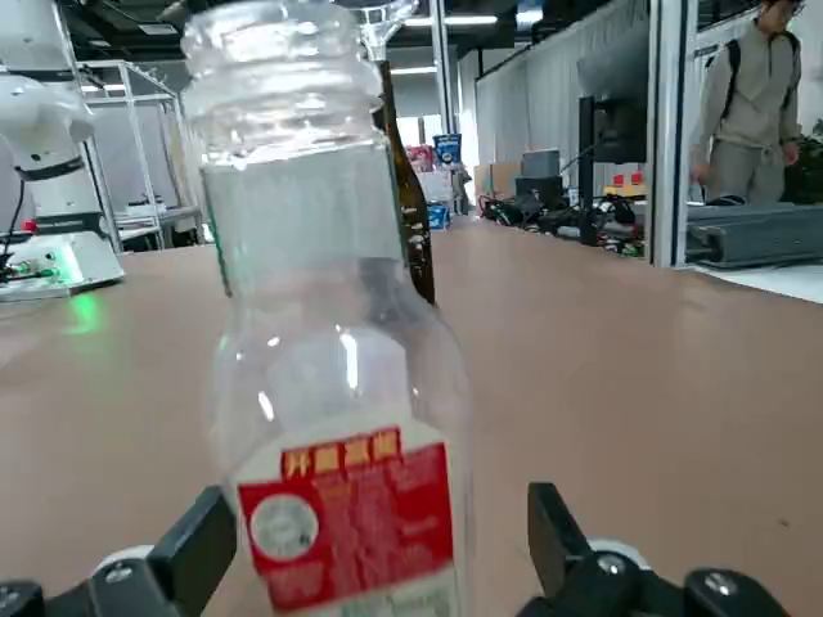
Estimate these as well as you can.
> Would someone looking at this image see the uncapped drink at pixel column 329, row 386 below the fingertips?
no
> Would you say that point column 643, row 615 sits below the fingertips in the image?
yes
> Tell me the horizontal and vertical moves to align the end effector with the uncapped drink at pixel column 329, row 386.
8 mm left, 46 mm up
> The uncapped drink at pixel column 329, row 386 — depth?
100 mm
